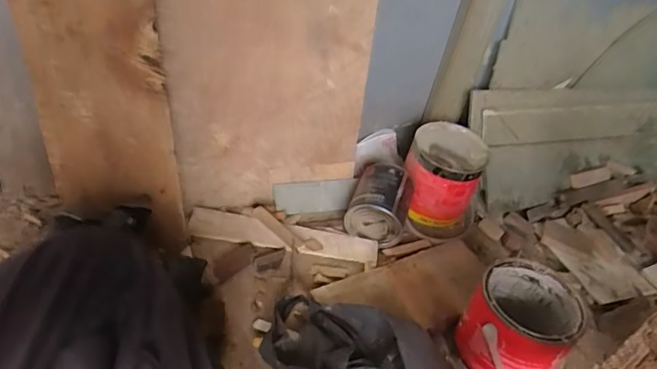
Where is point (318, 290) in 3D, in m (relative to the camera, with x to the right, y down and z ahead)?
(-0.018, 0.178, 0.848)

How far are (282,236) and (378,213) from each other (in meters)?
0.19

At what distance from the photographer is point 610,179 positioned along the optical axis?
119.4 centimetres

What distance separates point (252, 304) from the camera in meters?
0.82

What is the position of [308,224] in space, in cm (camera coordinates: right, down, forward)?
(-3.9, 7.9, 98.7)

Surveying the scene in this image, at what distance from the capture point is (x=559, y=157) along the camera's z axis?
1163 mm

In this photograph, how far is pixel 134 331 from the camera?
0.46m

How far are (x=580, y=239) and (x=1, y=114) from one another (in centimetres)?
115.6

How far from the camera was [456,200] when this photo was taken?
1.01m

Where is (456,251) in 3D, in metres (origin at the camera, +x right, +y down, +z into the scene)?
(0.256, 0.135, 1.016)

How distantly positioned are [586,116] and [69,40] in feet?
3.51

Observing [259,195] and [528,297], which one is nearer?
[528,297]

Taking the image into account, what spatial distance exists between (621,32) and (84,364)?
4.125ft

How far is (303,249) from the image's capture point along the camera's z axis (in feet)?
3.03

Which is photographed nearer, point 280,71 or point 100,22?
point 100,22

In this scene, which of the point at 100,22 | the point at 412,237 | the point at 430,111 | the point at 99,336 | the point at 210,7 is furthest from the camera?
the point at 430,111

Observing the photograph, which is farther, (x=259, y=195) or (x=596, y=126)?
(x=596, y=126)

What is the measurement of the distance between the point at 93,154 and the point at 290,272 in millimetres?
373

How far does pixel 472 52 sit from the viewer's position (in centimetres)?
107.4

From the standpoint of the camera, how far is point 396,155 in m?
1.18

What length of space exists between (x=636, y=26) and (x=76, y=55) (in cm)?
117.3

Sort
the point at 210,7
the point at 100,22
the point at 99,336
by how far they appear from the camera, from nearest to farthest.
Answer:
the point at 99,336 → the point at 100,22 → the point at 210,7

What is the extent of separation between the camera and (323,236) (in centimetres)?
96.5
